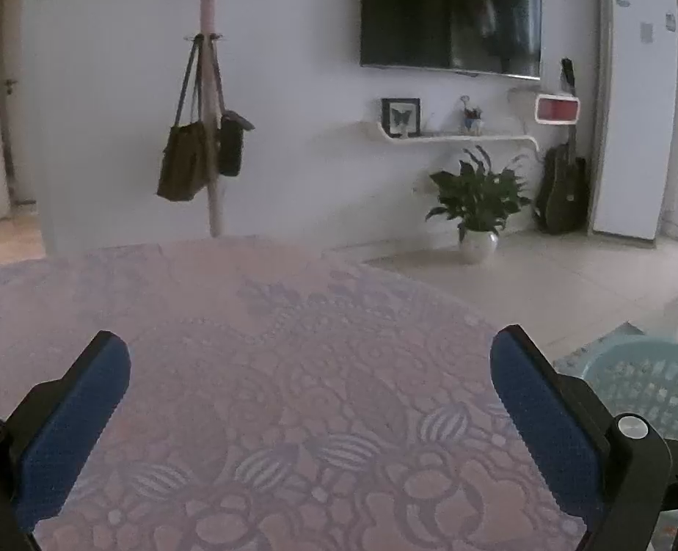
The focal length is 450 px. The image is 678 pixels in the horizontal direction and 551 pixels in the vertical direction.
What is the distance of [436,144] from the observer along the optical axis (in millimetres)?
2022

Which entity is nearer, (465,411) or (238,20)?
(465,411)

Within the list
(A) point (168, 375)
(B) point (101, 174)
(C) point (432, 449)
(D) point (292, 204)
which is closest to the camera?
(C) point (432, 449)

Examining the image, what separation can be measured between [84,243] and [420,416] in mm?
1737

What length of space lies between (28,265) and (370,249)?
5.914ft

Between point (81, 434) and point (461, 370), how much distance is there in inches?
9.42

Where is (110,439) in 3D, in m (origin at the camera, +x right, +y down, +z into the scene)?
(-0.122, 0.094, 0.214)

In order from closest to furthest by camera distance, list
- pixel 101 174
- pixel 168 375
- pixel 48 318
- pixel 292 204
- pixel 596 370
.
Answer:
pixel 168 375 < pixel 48 318 < pixel 596 370 < pixel 101 174 < pixel 292 204

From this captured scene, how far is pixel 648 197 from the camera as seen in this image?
7.223ft

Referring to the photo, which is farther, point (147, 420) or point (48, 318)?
point (48, 318)

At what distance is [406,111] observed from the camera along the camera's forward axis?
1.886 meters

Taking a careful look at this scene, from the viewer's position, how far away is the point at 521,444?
0.709 feet

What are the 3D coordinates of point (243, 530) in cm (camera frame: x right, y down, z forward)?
(-4.0, 11.5, 17.4)

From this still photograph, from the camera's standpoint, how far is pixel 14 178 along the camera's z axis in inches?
105.05

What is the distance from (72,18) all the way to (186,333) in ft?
5.183

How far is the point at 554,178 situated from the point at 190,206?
6.384ft

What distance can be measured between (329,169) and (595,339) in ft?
4.228

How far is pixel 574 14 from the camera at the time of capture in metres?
2.044

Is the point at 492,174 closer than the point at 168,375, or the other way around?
the point at 168,375

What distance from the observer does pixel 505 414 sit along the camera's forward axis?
238 mm

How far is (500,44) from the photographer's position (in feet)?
6.207

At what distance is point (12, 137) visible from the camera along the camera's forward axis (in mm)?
2545

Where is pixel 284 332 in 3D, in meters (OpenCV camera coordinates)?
(-0.038, 0.041, 0.315)
